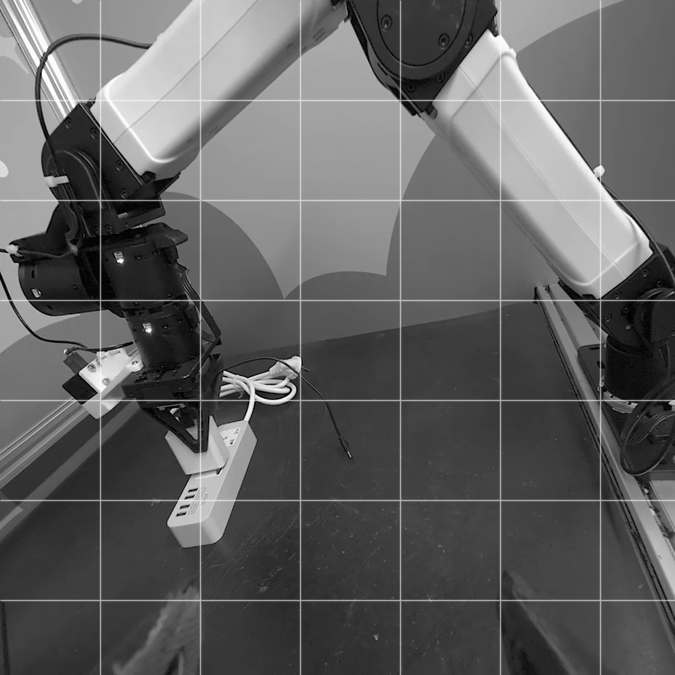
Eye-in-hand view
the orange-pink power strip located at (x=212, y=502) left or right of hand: Left.
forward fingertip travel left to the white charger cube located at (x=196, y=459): 26 centimetres.
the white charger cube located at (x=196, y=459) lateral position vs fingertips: Left: 16 centimetres.
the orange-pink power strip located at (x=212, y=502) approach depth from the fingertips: 22 centimetres.
